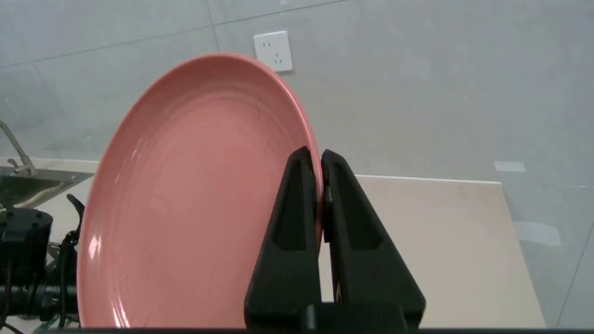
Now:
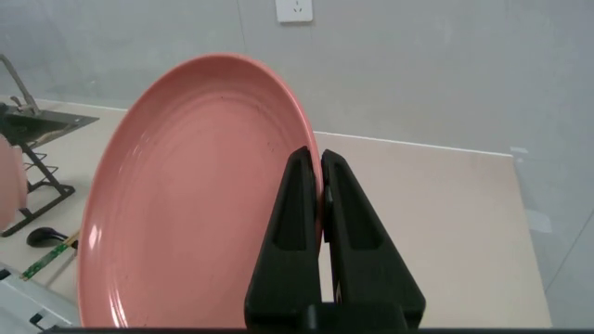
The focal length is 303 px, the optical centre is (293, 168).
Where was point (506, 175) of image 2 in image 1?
[495, 204]
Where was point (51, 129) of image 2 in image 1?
[46, 187]
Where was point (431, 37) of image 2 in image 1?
[405, 77]
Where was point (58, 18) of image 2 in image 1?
[52, 81]
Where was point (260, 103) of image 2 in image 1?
moved
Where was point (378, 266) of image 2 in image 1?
on the gripper
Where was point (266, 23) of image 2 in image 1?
hidden
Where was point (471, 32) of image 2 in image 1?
[442, 69]
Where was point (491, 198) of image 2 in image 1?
[483, 229]
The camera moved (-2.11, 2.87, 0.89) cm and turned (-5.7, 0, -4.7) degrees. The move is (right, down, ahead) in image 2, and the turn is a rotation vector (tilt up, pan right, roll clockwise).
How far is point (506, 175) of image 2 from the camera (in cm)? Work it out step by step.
Same point in image 1: (495, 204)
Lens distortion: small
Corrected for the turn = (495, 204) rotated by (5.7, 0, 4.7) degrees = (491, 190)
Shift in x = 491 − 506 = -15 px
Pixels from centre = 491 − 293 = 198 px
Depth = (focal length × move right − pixels from centre × move ahead) / shift = (303 × (-2.11) − 198 × 0.89) / (-15) = (-639.33 − 176.22) / (-15) = -815.55 / (-15) = 54.4 cm
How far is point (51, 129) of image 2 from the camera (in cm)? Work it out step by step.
Same point in image 1: (46, 187)
Lens distortion: small
Corrected for the turn = (46, 187) rotated by (5.7, 0, 4.7) degrees = (46, 137)
Shift in y = 137 − 129 = 8 px, too small to triangulate
Estimated depth ≈ 104.3 cm
